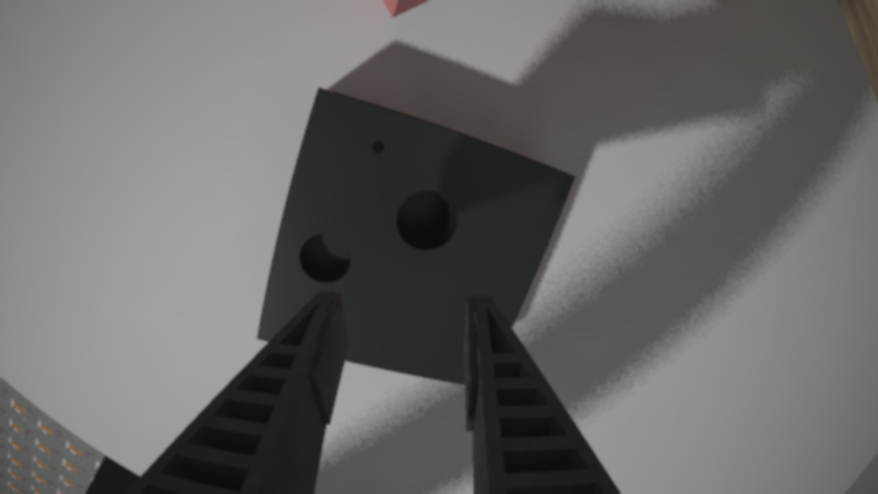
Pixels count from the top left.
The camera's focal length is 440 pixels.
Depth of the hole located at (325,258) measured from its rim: 0.9 centimetres
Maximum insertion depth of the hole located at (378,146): 0.4 centimetres
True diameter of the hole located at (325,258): 1.8 centimetres
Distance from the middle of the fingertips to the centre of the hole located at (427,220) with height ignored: 1.8 centimetres
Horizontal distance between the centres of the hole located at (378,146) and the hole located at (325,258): 4.2 centimetres
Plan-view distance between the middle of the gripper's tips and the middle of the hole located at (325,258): 2.4 centimetres
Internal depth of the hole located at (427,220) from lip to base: 1.8 centimetres
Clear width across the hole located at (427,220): 2.1 centimetres
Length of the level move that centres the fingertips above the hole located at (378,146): 3.9 centimetres
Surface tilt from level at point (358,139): 0 degrees
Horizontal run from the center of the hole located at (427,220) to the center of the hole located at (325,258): 3.8 centimetres
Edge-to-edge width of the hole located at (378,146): 0.4 centimetres
